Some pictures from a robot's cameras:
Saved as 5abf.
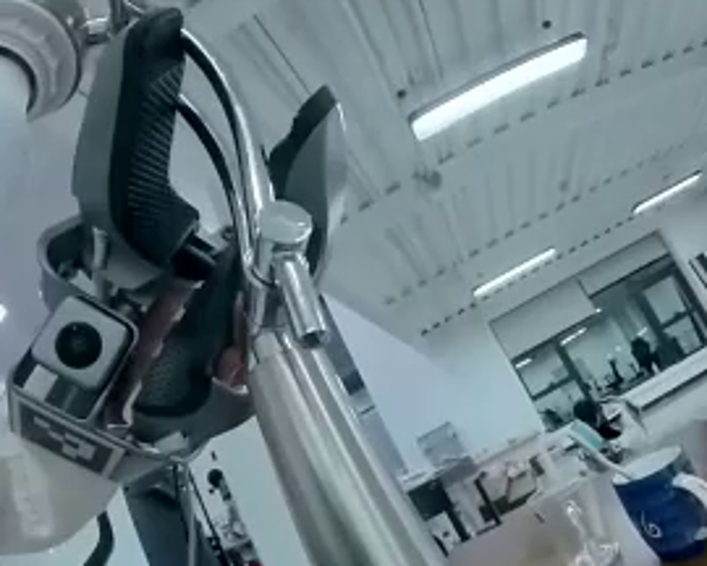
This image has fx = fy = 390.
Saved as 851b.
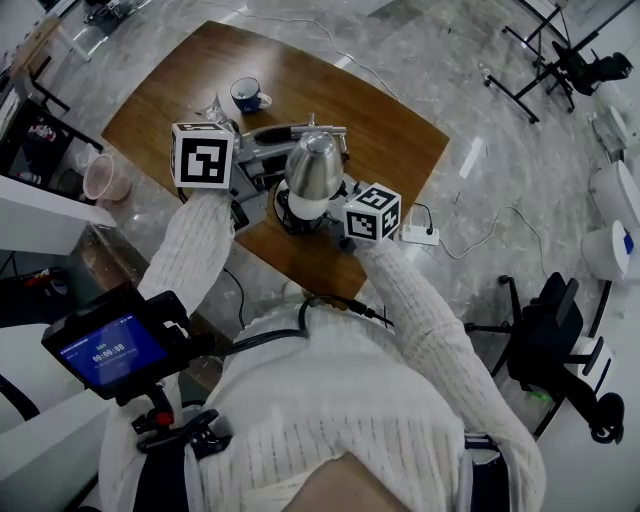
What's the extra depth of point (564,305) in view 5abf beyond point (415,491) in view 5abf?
2.93 m
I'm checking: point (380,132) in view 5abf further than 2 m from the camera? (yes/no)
Yes
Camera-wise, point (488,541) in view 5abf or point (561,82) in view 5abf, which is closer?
Point (488,541) in view 5abf
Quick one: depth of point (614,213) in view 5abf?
4.01 m
